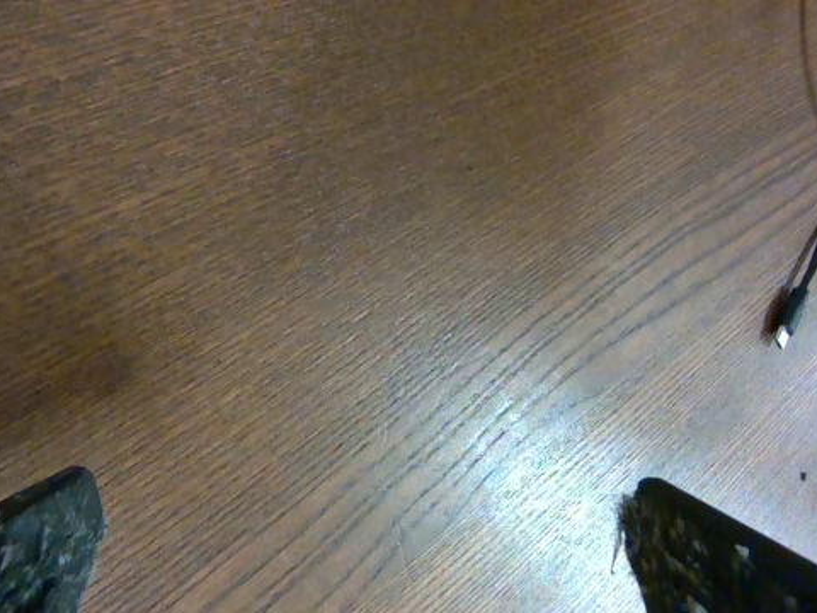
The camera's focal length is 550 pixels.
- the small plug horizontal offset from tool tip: right: 18.4 centimetres
